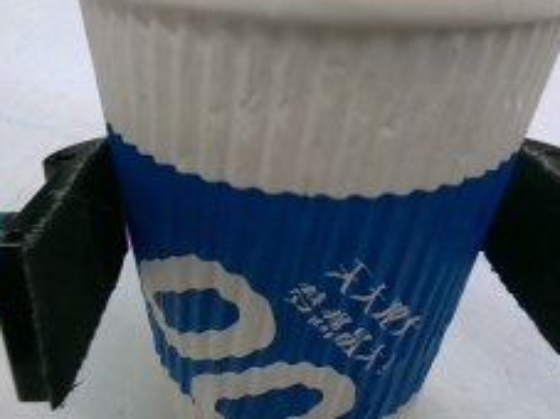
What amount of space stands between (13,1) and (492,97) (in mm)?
330

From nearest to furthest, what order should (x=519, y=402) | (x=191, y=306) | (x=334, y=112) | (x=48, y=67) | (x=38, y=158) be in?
(x=334, y=112)
(x=191, y=306)
(x=519, y=402)
(x=38, y=158)
(x=48, y=67)

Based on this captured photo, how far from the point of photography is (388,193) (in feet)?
0.213

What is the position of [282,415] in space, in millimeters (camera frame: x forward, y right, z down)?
(89, 0, 34)

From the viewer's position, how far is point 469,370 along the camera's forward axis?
133 millimetres

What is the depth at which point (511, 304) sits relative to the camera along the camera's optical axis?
0.145 metres

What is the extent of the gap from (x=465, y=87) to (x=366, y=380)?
0.160 feet

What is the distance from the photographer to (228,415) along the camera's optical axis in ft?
0.305

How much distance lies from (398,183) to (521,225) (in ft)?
0.134

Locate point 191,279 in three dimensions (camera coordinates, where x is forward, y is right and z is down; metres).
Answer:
(0.078, -0.013, 0.010)

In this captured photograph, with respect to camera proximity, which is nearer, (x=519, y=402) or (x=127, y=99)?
(x=127, y=99)

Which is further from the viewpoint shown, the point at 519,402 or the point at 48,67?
the point at 48,67

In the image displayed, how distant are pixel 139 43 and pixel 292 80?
0.064ft

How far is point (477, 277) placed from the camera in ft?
0.499

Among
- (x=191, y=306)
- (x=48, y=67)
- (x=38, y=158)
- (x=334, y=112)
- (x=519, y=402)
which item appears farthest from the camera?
(x=48, y=67)

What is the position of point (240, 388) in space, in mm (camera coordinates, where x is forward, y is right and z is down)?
(88, -6, 29)

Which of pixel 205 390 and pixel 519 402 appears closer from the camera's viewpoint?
pixel 205 390

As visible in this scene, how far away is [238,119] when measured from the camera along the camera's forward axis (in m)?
0.060

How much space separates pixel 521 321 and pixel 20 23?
0.286 m

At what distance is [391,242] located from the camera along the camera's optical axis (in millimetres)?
71

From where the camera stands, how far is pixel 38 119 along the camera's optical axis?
0.222m

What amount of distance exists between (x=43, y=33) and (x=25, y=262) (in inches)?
9.93

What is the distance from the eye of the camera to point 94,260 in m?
0.085
